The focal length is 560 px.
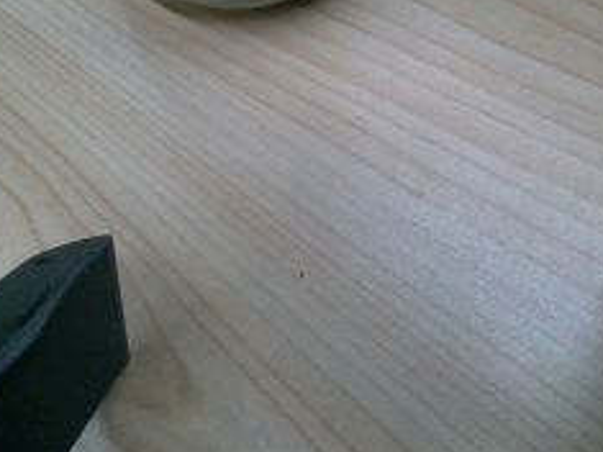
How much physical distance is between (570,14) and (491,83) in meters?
0.03

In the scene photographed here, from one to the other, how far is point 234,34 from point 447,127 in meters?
0.05

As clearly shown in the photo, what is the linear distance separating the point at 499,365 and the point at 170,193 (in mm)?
66

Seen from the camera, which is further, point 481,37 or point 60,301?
point 481,37

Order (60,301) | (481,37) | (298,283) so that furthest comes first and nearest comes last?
(481,37) > (298,283) > (60,301)

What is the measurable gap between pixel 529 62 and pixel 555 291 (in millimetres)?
51

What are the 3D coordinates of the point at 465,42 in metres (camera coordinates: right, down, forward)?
(0.036, -0.040, 0.118)

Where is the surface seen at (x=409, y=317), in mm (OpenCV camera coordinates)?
(18, 15, 94)

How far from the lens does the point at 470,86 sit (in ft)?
0.37

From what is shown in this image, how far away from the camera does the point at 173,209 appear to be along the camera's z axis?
0.11 metres

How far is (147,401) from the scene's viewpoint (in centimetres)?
9.2

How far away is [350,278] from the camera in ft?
0.32

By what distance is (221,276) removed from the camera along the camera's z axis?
3.92 inches

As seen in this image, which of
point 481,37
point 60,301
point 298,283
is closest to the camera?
point 60,301

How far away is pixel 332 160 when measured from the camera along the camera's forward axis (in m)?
0.11

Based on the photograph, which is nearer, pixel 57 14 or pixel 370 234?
pixel 370 234

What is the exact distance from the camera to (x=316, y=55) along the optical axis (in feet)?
0.39

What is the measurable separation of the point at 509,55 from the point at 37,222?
10.1 centimetres

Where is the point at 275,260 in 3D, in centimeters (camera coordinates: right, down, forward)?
(-0.4, 0.6, 10.0)

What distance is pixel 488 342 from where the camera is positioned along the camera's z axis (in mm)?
91

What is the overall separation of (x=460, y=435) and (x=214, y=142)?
2.74 inches

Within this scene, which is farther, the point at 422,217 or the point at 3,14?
the point at 3,14

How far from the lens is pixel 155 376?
93 millimetres
